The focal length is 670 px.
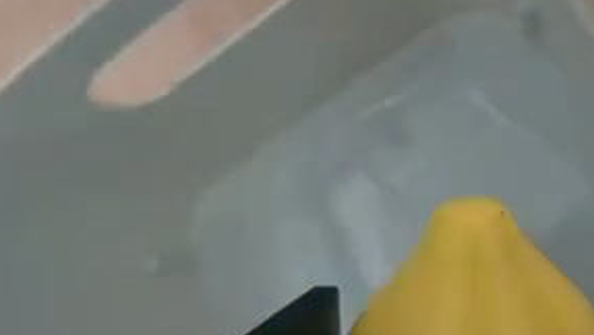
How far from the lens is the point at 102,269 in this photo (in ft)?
0.555

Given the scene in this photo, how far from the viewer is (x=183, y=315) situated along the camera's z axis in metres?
0.184

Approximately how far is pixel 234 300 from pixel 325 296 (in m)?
0.084

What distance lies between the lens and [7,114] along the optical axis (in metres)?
0.132

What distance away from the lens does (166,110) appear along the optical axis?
15.3 cm

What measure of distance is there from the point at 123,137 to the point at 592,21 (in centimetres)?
10.8

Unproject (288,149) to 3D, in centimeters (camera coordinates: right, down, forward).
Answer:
(-0.2, -0.4, 17.9)

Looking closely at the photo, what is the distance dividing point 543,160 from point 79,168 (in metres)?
0.104

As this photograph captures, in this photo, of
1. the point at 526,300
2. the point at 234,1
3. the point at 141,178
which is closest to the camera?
the point at 526,300

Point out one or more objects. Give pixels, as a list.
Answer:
- grey-clear tupperware (87,276)

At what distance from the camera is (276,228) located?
0.179m

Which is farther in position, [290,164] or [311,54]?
[290,164]

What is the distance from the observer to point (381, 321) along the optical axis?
8.5 cm

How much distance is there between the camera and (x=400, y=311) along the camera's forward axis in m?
0.083

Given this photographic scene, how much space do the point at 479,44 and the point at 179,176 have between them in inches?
3.25

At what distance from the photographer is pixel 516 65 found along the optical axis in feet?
0.512

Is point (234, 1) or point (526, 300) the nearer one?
point (526, 300)

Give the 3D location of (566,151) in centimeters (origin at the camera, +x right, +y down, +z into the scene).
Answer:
(6.3, -0.4, 15.1)
